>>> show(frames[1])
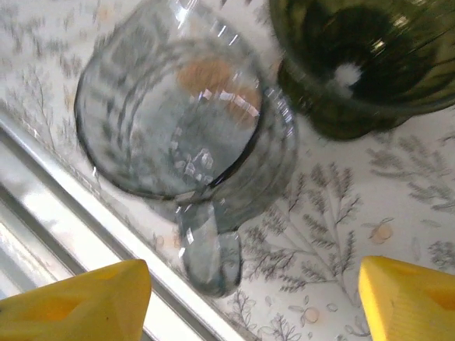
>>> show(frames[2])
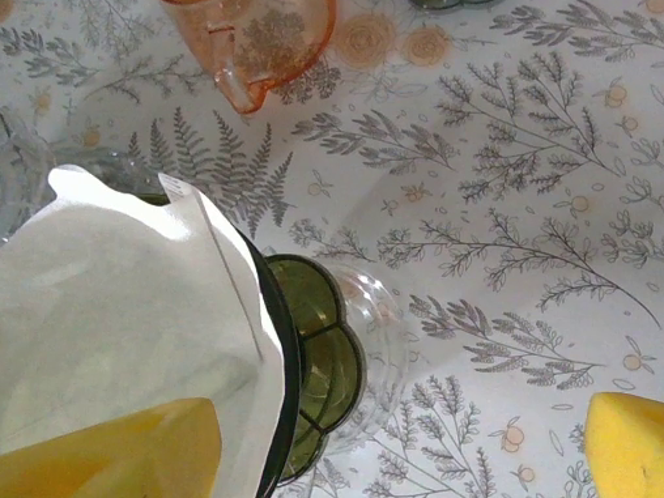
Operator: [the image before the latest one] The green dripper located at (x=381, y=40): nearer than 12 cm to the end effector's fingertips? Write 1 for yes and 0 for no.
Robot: 0
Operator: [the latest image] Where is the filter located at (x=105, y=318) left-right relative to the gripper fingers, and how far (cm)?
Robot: left: 7.9
